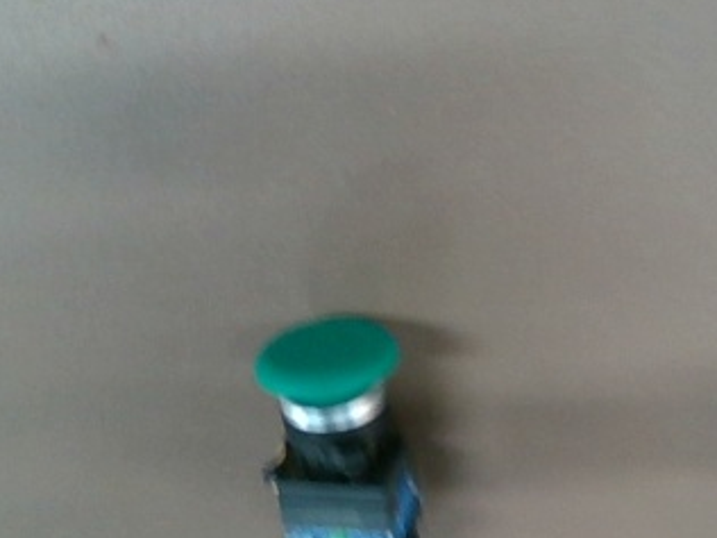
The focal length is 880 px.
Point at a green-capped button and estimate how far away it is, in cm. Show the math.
Pixel: (323, 362)
Edge pixels: (257, 380), (397, 345)
Apparent span = sqrt((397 - 257)^2 + (380 - 345)^2) = 144 px
Real span: about 3.8 cm
Distance from the camera = focal length * real span / apparent span = 880 * 3.8 / 144 = 23.2 cm
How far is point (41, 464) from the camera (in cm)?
29.6
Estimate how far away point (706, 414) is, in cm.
24.0
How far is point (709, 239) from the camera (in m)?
0.222
